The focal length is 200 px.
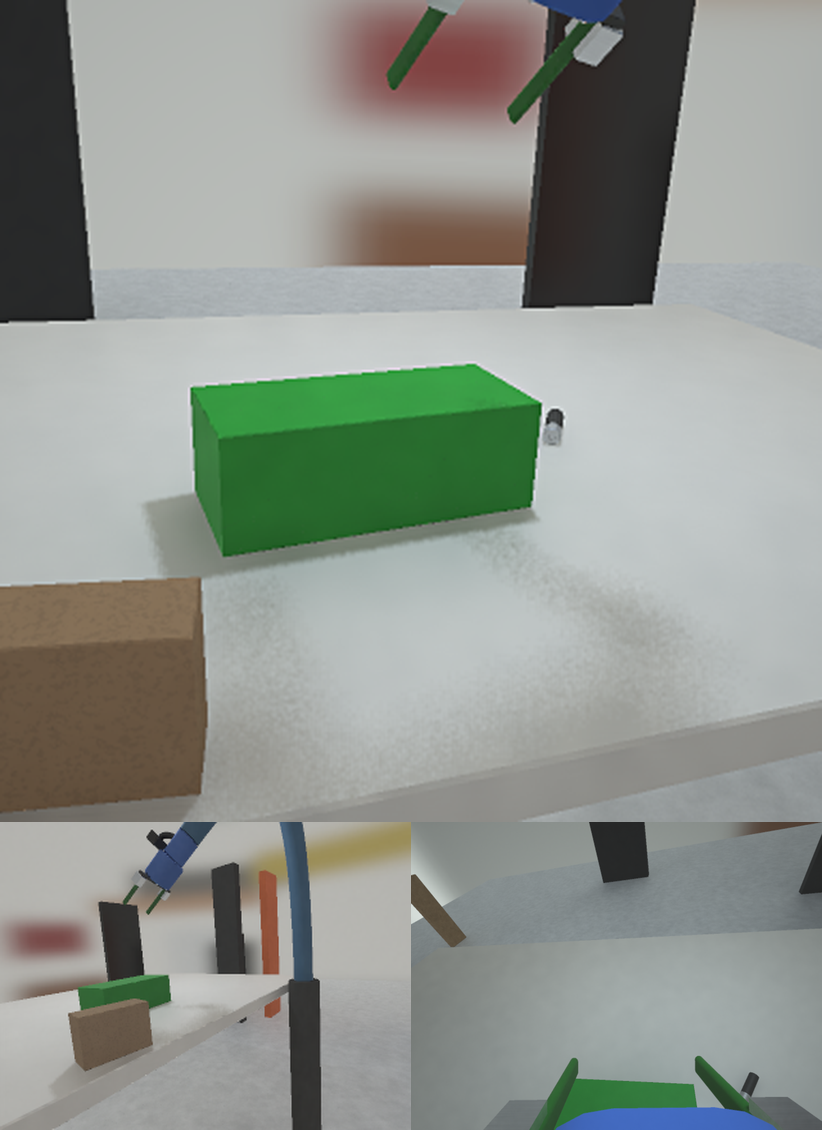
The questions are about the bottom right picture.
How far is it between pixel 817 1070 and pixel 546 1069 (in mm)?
476

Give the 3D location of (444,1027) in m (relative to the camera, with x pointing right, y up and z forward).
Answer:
(-0.485, -0.144, 0.573)

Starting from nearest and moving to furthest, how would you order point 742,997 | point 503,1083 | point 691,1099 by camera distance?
point 691,1099, point 503,1083, point 742,997

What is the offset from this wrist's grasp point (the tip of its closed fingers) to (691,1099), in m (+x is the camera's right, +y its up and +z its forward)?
(0.085, -0.102, 0.128)

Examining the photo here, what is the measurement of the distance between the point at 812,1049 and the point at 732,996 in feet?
0.507

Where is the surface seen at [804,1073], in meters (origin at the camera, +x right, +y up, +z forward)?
(0.301, -0.157, 0.325)

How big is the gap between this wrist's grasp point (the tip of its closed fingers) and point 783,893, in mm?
2508

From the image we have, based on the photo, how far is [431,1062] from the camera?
0.489 meters

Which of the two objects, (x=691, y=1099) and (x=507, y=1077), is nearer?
(x=691, y=1099)

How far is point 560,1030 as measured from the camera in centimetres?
48.3

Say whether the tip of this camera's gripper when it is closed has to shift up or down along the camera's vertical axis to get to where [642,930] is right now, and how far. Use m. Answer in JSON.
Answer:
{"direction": "up", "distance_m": 0.499}

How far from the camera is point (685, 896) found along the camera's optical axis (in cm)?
228.0

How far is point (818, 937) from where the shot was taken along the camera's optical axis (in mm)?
536

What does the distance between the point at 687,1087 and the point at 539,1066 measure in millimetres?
299

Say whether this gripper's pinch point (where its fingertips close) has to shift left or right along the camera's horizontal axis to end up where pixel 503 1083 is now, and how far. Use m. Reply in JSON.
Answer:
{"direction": "left", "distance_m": 0.244}

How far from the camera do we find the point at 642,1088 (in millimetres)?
289

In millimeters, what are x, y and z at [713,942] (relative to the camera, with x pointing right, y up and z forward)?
(289, 100, 606)

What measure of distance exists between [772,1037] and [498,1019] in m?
0.634

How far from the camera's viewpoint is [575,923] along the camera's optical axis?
7.611 ft

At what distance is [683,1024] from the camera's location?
1.411ft

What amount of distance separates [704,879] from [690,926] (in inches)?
43.84

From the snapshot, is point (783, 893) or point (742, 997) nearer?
point (742, 997)

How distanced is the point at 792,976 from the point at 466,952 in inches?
45.05

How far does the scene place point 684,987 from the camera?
1.650 ft

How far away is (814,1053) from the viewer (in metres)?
0.342

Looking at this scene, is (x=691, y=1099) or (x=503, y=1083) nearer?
(x=691, y=1099)

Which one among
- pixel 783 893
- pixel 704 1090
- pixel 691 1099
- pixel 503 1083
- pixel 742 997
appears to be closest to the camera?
pixel 691 1099
